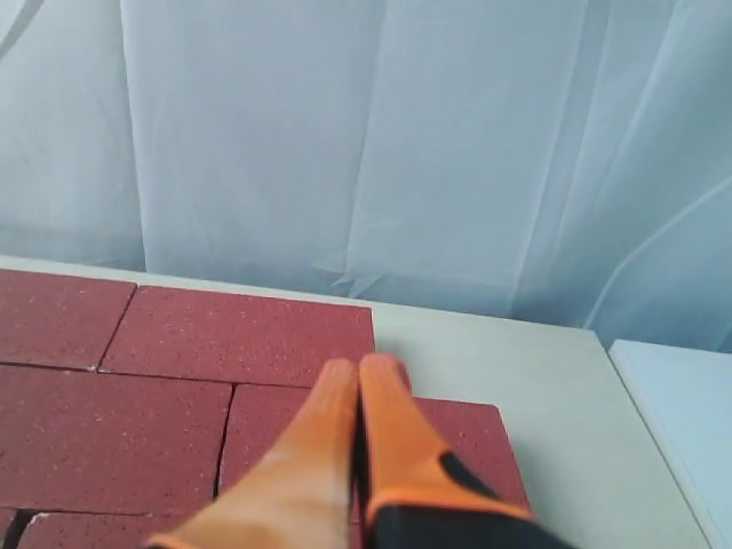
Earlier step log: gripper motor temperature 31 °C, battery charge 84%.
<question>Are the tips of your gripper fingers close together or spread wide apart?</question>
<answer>Close together</answer>
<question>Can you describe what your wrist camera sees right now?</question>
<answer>Dark red bricks are laid close together in staggered rows on a pale, flat surface. My orange and black gripper fingers reach in from the bottom of the view, over the bricks. Behind the surface hangs a pale grey-blue sheet with creases in it.</answer>
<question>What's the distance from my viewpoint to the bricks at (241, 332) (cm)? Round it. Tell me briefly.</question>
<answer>54 centimeters from the camera.</answer>
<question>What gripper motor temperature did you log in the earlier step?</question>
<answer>31 °C</answer>
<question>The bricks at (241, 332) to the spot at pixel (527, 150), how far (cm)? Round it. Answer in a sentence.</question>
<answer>My estimate is 35 centimeters.</answer>
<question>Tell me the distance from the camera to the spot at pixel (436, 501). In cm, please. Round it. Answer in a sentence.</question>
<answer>That's 7 centimeters.</answer>
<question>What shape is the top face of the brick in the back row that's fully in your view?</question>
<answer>Rectangular</answer>
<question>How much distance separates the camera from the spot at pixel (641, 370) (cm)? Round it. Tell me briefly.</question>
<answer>65 centimeters.</answer>
